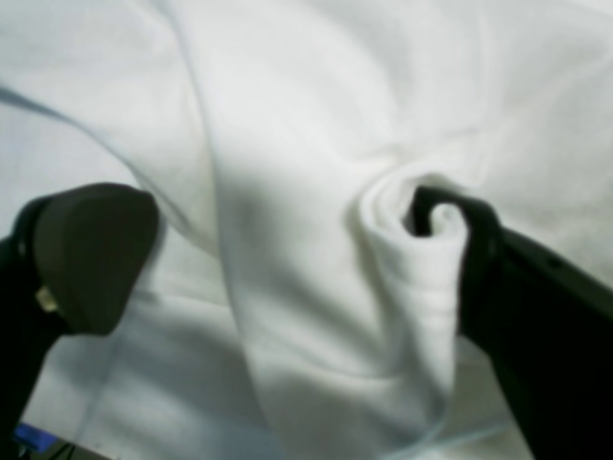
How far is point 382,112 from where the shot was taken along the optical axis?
0.424 feet

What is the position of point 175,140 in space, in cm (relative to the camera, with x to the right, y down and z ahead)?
(-4.9, -3.4, 12.7)

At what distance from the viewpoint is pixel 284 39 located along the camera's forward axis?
0.422ft

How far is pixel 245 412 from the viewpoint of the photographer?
14.0cm

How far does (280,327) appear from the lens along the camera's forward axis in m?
0.131

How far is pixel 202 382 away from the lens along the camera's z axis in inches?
5.50

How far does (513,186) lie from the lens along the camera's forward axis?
131 mm

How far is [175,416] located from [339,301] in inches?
3.47

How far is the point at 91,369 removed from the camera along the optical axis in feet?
0.472

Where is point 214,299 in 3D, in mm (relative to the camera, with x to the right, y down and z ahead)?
(-35, 26, 129)

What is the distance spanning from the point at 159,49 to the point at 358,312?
12.3 cm

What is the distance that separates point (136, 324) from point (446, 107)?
0.144 metres

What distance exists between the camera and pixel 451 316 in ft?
0.344

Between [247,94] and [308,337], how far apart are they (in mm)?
92
